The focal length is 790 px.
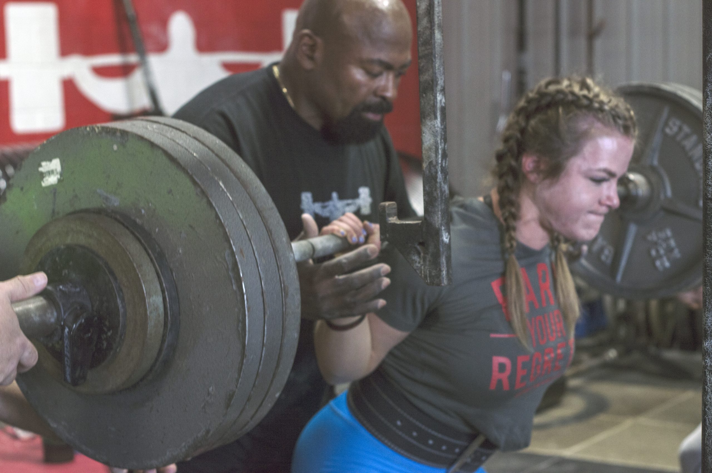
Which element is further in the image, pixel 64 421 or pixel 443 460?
pixel 443 460

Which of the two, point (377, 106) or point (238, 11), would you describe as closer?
point (377, 106)

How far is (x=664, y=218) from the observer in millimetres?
2107

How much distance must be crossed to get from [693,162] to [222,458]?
141 cm

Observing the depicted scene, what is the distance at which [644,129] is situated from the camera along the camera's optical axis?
7.06ft

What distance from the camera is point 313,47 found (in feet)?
5.97

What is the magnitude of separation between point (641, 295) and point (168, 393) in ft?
5.09

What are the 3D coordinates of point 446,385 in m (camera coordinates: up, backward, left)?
(-0.28, -1.49, -0.17)

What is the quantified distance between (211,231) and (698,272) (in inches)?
59.4

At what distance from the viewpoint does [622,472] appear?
352cm

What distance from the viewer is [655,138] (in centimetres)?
213

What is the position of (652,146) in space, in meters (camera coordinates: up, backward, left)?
(0.25, -2.13, -0.80)

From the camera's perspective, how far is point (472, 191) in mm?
5824

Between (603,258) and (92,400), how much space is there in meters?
1.54

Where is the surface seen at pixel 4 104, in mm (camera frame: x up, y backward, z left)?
(565, -3367, 1505)

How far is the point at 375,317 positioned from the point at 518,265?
12.6 inches

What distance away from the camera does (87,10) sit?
3.62m

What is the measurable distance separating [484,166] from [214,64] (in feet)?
8.65

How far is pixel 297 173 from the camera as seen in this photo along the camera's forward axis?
1780mm

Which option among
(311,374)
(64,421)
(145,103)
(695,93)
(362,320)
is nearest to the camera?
(64,421)

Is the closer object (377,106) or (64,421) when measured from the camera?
(64,421)

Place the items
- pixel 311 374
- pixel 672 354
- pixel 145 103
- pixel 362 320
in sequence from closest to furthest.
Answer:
pixel 362 320, pixel 311 374, pixel 145 103, pixel 672 354

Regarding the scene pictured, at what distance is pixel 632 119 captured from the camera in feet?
5.23
